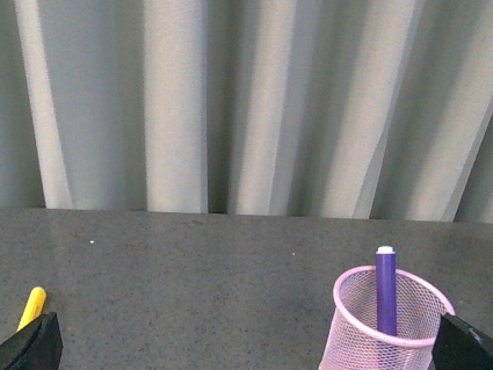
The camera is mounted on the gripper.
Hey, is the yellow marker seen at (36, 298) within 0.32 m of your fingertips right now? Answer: No.
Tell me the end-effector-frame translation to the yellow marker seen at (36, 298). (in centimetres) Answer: 17.4 to the left / 21.9 down / 29.5 forward
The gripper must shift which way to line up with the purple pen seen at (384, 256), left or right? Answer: right
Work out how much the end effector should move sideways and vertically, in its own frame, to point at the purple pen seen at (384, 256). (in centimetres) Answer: 13.9 to the right / 13.1 down
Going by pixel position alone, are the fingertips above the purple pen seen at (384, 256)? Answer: No.
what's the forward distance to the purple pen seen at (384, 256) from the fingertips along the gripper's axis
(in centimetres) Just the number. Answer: 23.4
